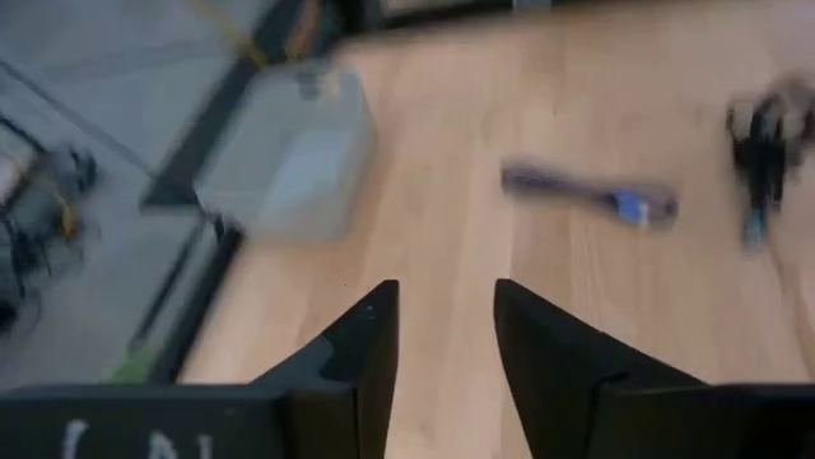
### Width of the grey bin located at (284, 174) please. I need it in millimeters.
169mm

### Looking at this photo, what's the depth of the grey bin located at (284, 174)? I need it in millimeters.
516mm

